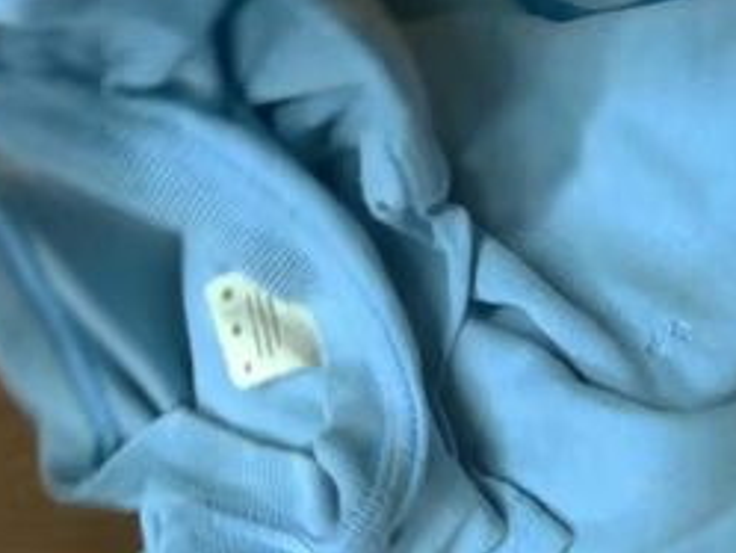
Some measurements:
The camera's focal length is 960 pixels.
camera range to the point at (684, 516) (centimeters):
19.0
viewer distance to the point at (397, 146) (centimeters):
20.3
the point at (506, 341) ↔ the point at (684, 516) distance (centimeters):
5.3
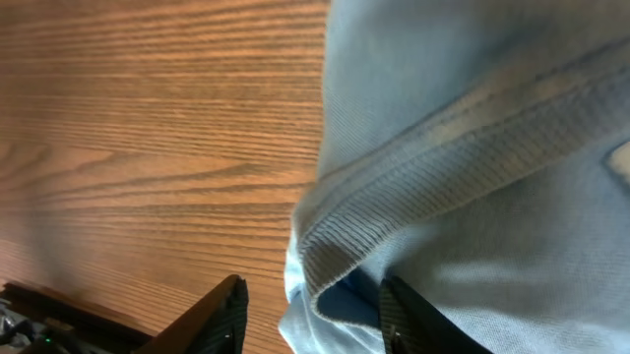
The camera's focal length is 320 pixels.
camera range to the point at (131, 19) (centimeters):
16.0
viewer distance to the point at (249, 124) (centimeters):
16.1
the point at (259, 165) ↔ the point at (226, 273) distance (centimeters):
9.8
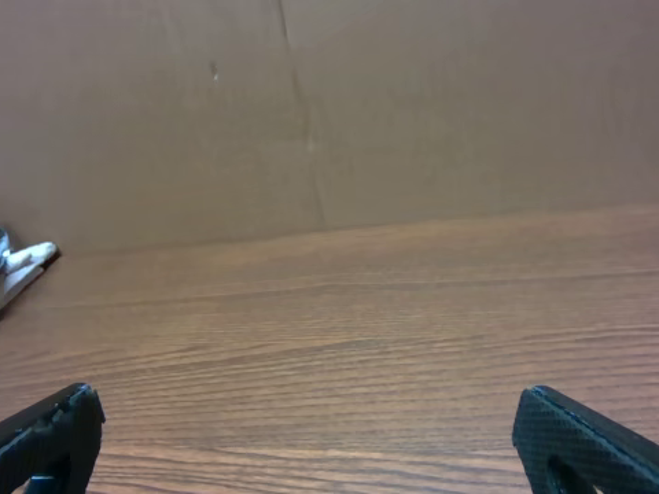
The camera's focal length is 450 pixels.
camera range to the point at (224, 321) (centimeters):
47.2
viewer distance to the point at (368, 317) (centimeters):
44.0
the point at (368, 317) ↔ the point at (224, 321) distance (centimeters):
15.4
